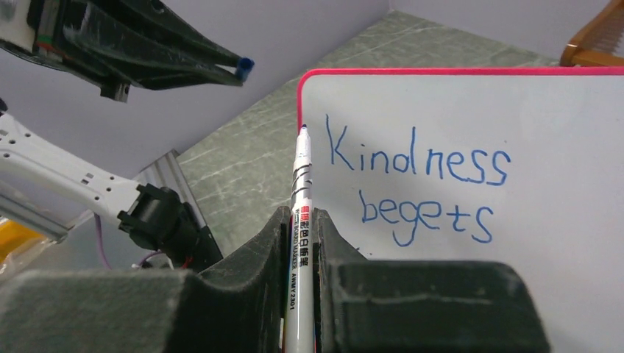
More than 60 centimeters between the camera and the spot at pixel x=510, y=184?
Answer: no
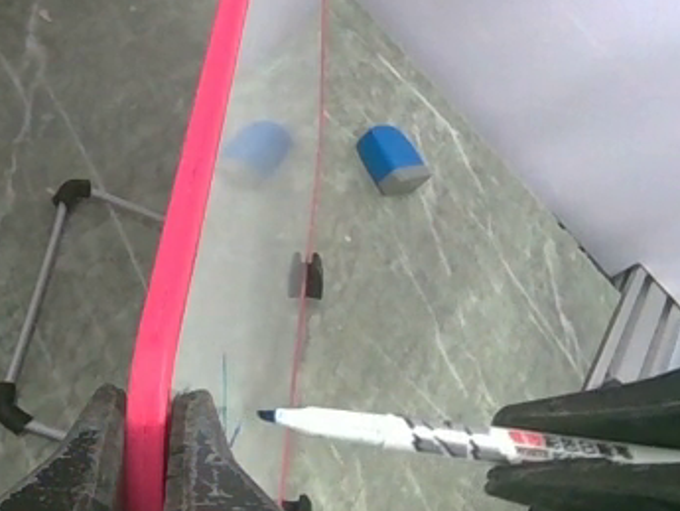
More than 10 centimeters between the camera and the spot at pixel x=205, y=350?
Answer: yes
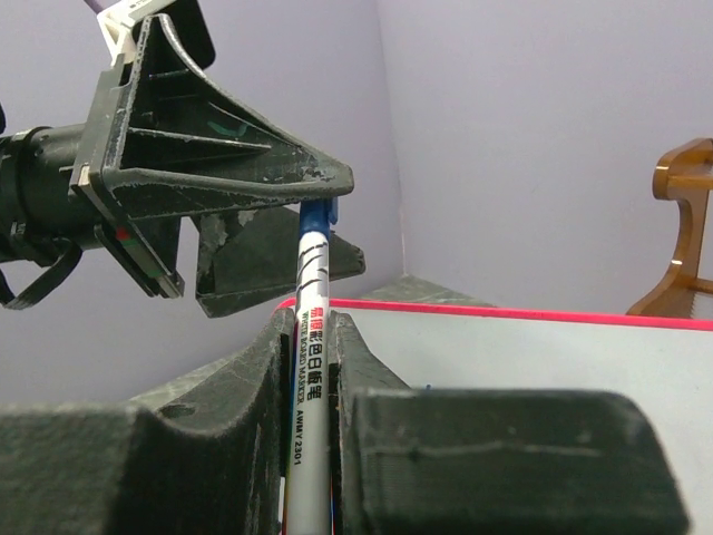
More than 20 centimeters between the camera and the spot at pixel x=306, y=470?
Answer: no
